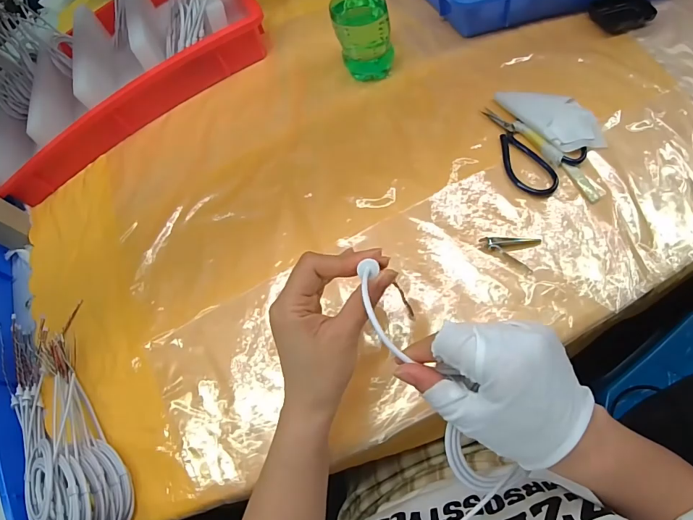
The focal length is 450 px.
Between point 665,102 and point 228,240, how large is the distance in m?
0.530

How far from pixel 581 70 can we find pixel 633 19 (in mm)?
167

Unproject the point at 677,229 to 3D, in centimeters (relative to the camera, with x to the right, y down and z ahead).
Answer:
(33.8, -4.2, 36.8)

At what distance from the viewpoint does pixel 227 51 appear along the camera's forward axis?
1.622ft

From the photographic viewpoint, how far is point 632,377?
573 mm

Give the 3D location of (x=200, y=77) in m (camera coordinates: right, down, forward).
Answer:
(-0.184, -0.237, 0.518)

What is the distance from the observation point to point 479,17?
1.530 feet

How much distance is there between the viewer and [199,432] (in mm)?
387

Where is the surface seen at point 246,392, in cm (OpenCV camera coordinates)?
(-9.4, 12.2, 39.5)

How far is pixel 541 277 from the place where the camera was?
380 millimetres

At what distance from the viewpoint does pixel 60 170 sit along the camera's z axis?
513mm

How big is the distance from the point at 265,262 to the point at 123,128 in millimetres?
295

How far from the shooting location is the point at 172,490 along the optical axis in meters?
0.370

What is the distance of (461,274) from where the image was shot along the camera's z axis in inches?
15.56

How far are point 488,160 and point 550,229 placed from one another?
0.093 meters

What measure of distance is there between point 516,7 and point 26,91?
686 mm

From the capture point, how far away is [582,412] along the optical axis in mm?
224

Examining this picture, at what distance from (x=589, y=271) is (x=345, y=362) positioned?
9.63 inches
